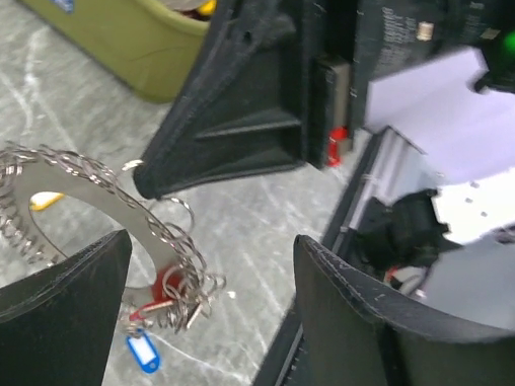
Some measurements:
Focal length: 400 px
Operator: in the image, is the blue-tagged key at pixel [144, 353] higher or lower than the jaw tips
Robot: lower
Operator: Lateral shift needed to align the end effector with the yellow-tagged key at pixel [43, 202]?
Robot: 7.7 inches to the left
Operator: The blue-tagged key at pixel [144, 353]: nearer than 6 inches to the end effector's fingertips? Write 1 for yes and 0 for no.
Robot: 0
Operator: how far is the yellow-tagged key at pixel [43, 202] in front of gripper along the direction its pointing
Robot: approximately 7.2 inches
